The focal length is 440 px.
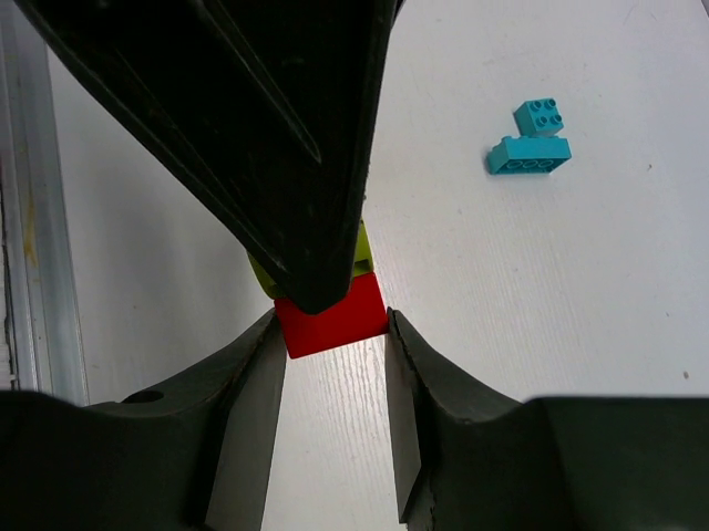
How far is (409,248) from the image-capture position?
360 mm

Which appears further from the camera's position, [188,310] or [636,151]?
[636,151]

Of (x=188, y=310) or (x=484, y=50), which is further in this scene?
(x=484, y=50)

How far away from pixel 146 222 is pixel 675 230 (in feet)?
1.585

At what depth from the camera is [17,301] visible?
0.293 m

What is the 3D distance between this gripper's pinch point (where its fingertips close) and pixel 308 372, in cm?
18.3

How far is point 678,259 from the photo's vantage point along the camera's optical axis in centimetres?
41.7

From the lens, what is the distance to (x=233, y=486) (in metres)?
0.083

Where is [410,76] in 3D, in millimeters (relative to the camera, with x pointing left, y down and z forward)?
(-51, -181, 400)

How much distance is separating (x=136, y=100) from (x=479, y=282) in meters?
0.325

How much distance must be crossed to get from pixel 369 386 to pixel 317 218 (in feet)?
0.834

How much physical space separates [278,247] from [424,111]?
1.113ft

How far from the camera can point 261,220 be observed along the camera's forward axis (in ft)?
0.306

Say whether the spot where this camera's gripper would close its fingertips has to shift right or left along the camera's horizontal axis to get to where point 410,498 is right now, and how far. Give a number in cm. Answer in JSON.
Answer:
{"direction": "right", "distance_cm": 1.8}

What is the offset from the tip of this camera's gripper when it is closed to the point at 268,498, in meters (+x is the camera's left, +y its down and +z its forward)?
(0.053, 0.139, 0.146)

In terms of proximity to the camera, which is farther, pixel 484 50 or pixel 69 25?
pixel 484 50

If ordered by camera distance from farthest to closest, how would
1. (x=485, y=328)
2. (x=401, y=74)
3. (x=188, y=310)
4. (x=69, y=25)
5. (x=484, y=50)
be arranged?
1. (x=484, y=50)
2. (x=401, y=74)
3. (x=485, y=328)
4. (x=188, y=310)
5. (x=69, y=25)

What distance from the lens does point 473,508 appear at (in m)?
0.055

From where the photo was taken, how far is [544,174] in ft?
1.332

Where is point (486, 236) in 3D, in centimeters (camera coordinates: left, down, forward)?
(-11.5, -3.1, 37.8)

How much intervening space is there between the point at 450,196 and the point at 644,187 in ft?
0.695

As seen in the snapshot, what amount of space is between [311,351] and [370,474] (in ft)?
0.723

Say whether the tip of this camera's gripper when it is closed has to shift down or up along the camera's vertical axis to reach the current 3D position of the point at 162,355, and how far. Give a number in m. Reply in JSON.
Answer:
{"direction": "down", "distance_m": 0.042}

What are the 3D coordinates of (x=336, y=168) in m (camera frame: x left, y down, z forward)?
(0.004, -0.021, 0.089)

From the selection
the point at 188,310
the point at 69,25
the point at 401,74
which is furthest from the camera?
the point at 401,74

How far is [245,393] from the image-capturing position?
0.090 m

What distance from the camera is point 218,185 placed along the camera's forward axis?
0.089m
